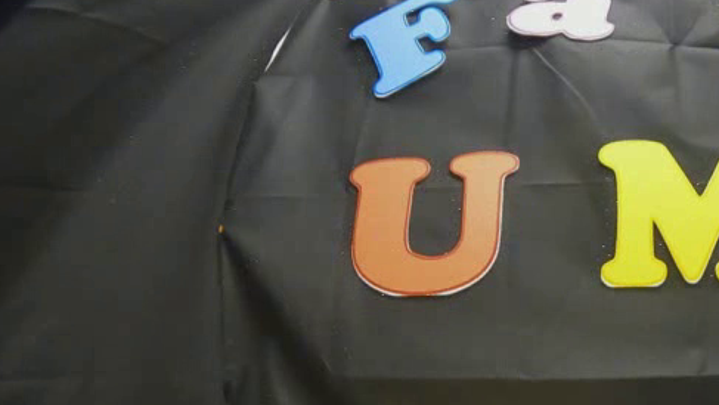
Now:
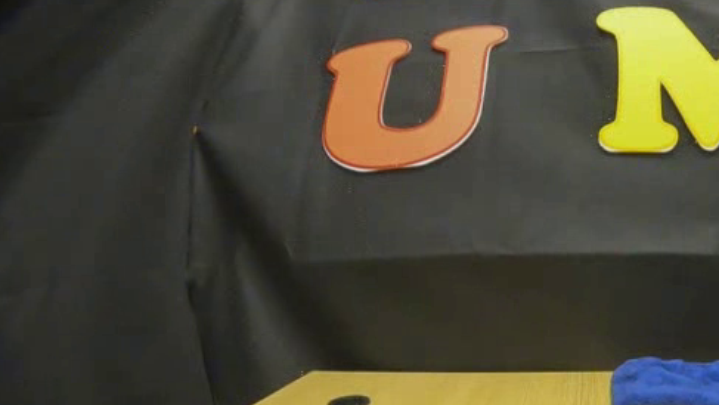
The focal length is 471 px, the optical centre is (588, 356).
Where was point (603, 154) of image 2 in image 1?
[604, 288]
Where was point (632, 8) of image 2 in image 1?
[629, 141]
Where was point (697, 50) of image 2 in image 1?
[684, 186]
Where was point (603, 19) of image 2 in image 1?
[604, 154]
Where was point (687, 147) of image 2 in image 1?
[674, 280]
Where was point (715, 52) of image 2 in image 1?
[699, 187]
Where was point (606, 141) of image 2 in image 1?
[607, 277]
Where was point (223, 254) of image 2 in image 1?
[255, 357]
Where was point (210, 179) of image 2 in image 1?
[239, 282]
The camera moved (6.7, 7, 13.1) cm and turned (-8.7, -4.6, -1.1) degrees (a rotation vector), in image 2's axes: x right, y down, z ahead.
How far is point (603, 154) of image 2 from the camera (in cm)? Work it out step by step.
In image 1: (604, 288)
Lens distortion: too large to triangulate
Depth ~ 55.3 cm
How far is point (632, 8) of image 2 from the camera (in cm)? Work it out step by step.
In image 1: (629, 141)
Lens distortion: too large to triangulate
Depth ~ 51.8 cm
